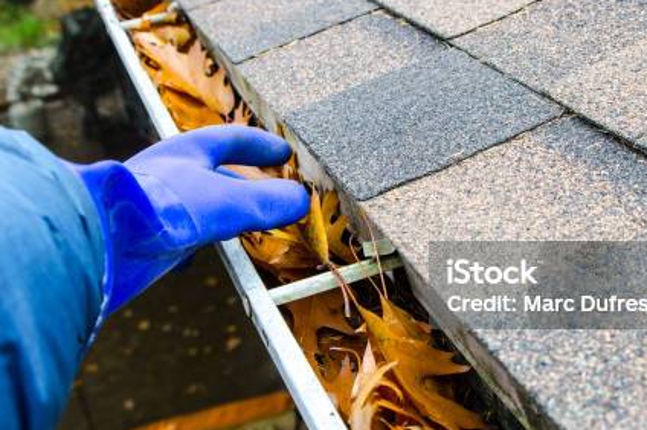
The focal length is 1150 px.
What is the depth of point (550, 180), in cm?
94.5
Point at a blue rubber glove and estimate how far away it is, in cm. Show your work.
Pixel: (183, 202)
Edges: (107, 238), (287, 153)
Apparent size = √((287 − 107)² + (238 − 153)²) = 199 px
Actual size ≈ 18.0 cm
Depth = focal length × actual size / apparent size = 1150 × 18.0 / 199 = 104.0 cm
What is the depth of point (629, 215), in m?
0.89
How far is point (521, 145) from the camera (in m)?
0.99
